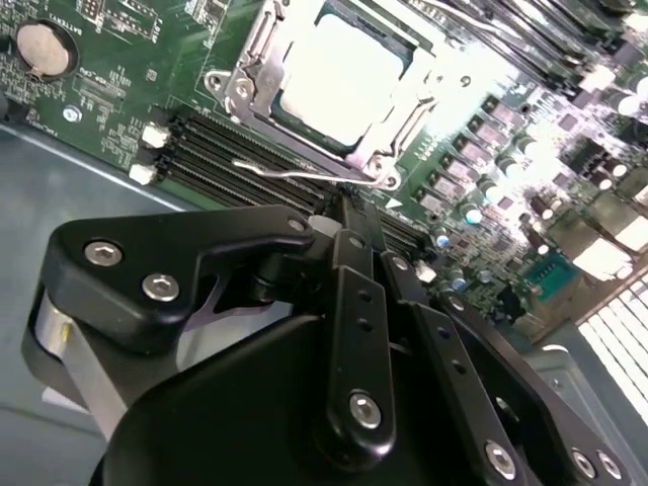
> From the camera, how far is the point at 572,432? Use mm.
It's about 87 mm away.
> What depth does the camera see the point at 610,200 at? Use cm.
It's roughly 19.8 cm from the lens.
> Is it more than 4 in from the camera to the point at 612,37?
yes
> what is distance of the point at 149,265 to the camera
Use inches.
Around 3.0 in.
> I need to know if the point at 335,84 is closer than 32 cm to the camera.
yes
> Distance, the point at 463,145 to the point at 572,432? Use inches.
Around 5.2 in.
